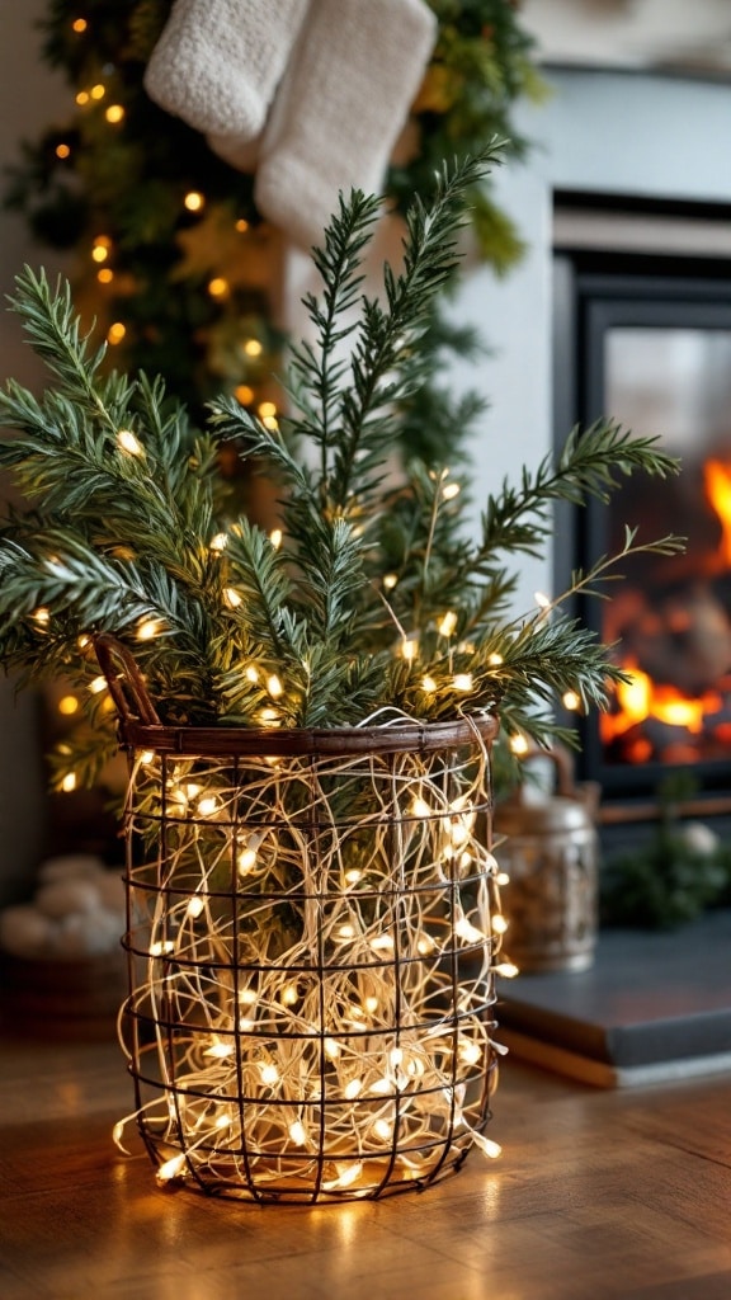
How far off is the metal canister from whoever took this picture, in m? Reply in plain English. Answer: Its depth is about 2.30 m.
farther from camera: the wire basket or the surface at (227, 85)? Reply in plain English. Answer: The surface at (227, 85) sits farther back.
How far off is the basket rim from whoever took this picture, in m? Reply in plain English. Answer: The basket rim sits about 1.64 m away.
